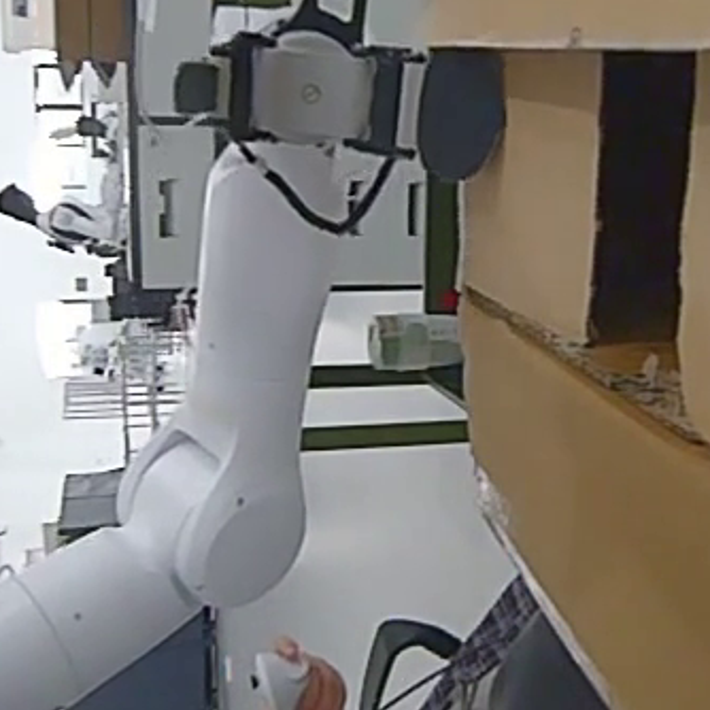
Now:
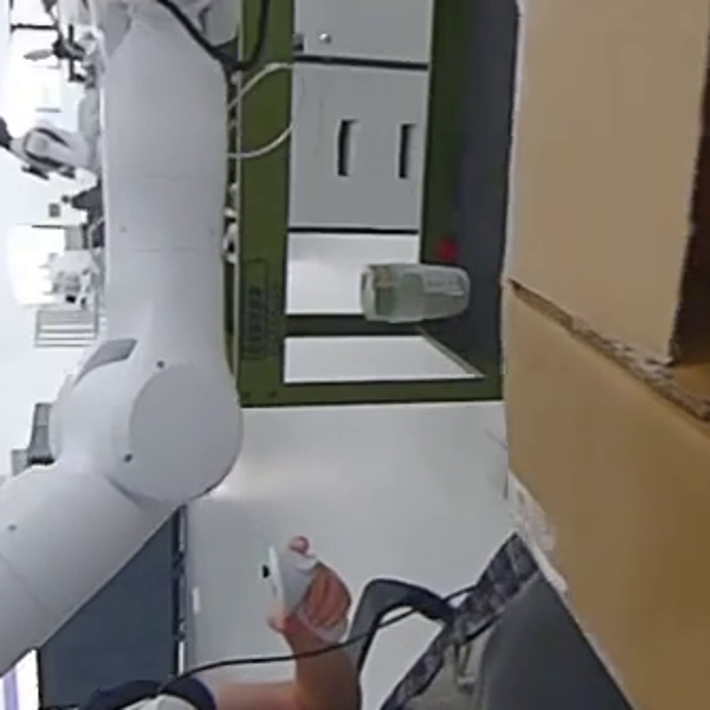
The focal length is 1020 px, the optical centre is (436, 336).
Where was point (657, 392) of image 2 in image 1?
[575, 370]
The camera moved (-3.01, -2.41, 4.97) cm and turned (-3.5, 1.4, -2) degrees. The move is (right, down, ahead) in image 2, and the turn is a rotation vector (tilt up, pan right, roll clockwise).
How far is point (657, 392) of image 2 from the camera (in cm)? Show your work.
Same point in image 1: (575, 370)
Lens distortion: small
Without the rotation = (575, 370) rotated by (3.5, -1.4, 2) degrees = (549, 312)
Disparity in x = 549 - 657 = -108 px
Pixels from centre = 549 - 436 = 113 px
Depth = (focal length * move right - pixels from centre * move ahead) / disparity = (1020 * (-3.01) - 113 * 4.97) / (-108) = (-3070.2 - 561.61) / (-108) = -3631.81 / (-108) = 33.6 cm
